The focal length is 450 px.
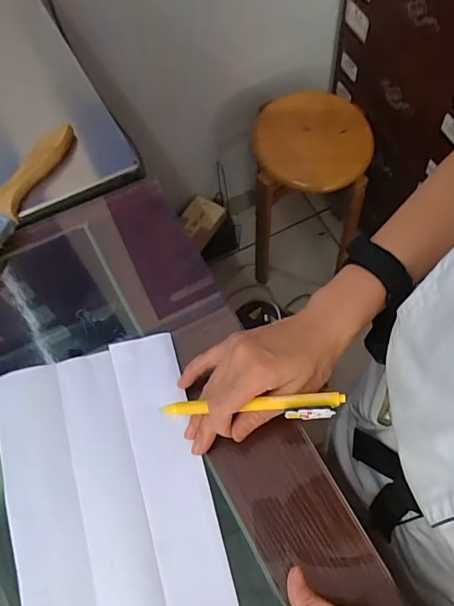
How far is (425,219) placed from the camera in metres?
0.376

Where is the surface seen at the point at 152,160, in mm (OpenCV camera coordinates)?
(-178, -341, 1372)

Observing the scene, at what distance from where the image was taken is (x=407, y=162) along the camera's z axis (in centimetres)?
121.7

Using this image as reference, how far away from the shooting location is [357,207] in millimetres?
1342

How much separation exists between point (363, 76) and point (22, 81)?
845 mm

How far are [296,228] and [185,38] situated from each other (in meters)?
0.637

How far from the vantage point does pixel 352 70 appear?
136.6cm

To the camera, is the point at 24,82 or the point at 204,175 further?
the point at 204,175

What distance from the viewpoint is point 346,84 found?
1396mm

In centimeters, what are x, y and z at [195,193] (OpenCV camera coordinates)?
(-7.6, -29.4, 151.8)

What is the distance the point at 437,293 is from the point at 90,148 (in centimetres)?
91.1

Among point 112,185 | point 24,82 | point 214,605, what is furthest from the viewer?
point 24,82

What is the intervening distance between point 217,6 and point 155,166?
0.377m

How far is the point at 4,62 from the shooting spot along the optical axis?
0.869m

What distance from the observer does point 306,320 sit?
0.356m

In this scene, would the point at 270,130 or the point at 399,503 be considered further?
the point at 270,130

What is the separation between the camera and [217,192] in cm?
156.4

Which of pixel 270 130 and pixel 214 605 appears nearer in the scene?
pixel 214 605

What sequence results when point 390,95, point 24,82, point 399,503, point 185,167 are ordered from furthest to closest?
1. point 185,167
2. point 390,95
3. point 24,82
4. point 399,503

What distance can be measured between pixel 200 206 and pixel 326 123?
17.48 inches

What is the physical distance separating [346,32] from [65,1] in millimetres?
741

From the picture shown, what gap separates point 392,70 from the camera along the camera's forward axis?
47.94 inches

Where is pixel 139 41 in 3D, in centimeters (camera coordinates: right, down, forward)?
(-16.3, -51.0, 115.3)
